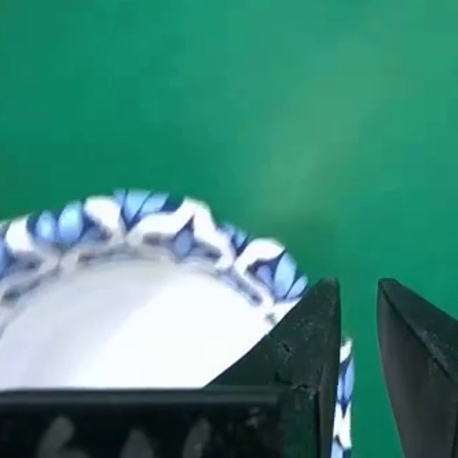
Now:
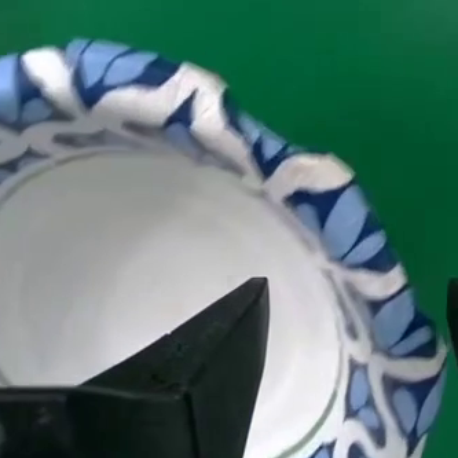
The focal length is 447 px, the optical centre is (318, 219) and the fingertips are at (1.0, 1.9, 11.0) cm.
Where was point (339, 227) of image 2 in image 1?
[282, 277]
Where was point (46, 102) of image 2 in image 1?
[97, 228]
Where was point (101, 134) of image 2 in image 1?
[112, 250]
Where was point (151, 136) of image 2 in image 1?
[159, 243]
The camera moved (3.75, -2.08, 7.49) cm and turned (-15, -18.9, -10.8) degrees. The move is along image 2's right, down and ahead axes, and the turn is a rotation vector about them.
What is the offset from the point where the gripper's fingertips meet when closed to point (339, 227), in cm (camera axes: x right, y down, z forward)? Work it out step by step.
Same point in image 1: (282, 277)
Lens distortion: small
Corrected for the turn = (282, 277) rotated by (15, 18.9, 10.8) degrees = (433, 165)
Parallax in x = 433 − 339 = 94 px
Pixels from centre = 433 − 318 = 115 px
Depth = (focal length × move right − pixels from centre × move ahead) / parallax = (447 × 3.75 − 115 × 7.49) / 94 = (1676.25 − 861.35) / 94 = 814.9 / 94 = 8.7 cm
Right of the camera = (x − centre x) × depth / focal length = (339 − 318) × 8.7 / 447 = 0.4 cm
Down from the camera = (y − centre y) × depth / focal length = (227 − 219) × 8.7 / 447 = 0.2 cm
Offset = (right, down, depth) − fingertips = (0.4, 0.2, 8.7) − (1.0, 1.9, 11.0) = (-0.6, -1.7, -2.3) cm
Between the fingers? no
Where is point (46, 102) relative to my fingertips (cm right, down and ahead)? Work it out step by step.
Same point in image 1: (97, 228)
Lens distortion: small
Corrected for the turn = (97, 228) rotated by (15, 18.9, 10.8) degrees = (268, 87)
Parallax in x = 268 − 46 = 222 px
Pixels from centre = 268 − 318 = -50 px
Depth = (focal length × move right − pixels from centre × move ahead) / parallax = (447 × 3.75 − (-50) × 7.49) / 222 = (1676.25 − (-374.5)) / 222 = 2050.75 / 222 = 9.2 cm
Right of the camera = (x − centre x) × depth / focal length = (46 − 318) × 9.2 / 447 = -5.6 cm
Down from the camera = (y − centre y) × depth / focal length = (102 − 219) × 9.2 / 447 = -2.4 cm
Offset = (right, down, depth) − fingertips = (-5.6, -2.4, 9.2) − (1.0, 1.9, 11.0) = (-6.6, -4.3, -1.8) cm
Between the fingers? no
